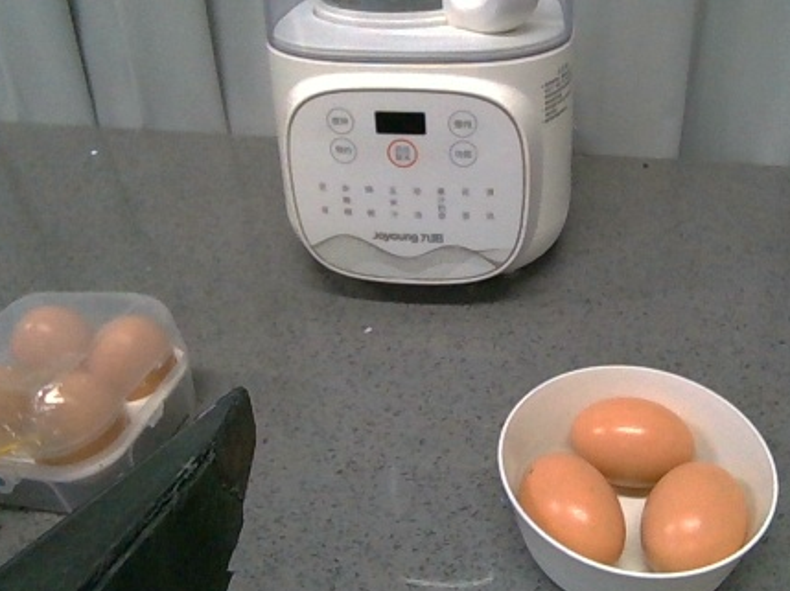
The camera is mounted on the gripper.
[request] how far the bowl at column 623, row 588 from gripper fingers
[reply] about 22.7 centimetres
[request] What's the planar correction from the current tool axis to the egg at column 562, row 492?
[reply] right: 2.7 centimetres, then down: 18.1 centimetres
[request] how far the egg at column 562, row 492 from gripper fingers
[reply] about 23.3 centimetres
